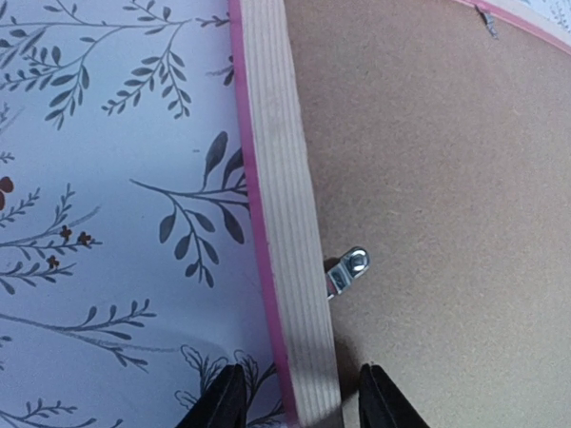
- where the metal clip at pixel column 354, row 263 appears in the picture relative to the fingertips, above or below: Above.
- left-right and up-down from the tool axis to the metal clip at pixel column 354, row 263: Right 1.7 cm and up 2.8 cm.
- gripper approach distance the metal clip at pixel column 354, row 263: 2.6 cm.
